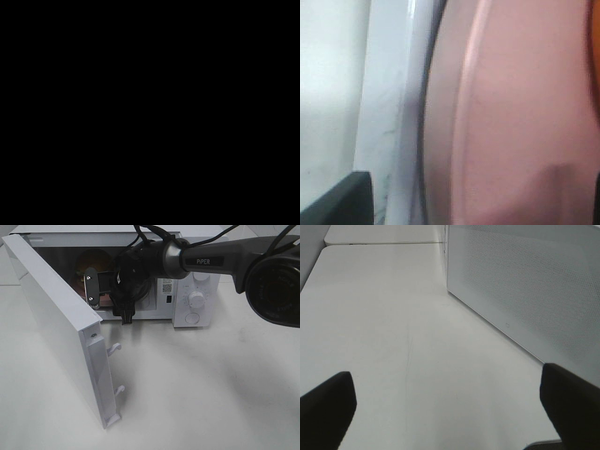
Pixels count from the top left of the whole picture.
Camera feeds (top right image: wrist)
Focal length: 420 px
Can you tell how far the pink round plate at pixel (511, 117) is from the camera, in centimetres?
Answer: 14cm.
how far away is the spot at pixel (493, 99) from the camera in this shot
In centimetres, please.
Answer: 13cm.
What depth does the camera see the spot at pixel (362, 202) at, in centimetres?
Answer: 11cm.
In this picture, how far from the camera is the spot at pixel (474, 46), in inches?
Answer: 3in.
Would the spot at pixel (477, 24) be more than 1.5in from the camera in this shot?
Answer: Yes.
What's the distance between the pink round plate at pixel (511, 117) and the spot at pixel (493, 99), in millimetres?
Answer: 10mm.
